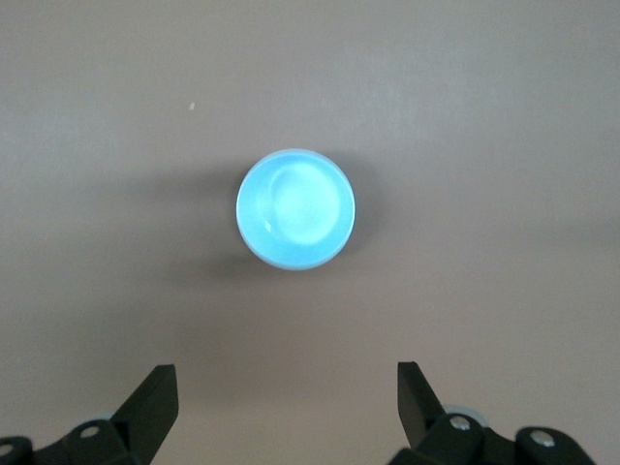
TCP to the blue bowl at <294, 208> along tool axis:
26.9 centimetres
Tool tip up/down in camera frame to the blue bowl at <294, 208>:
up
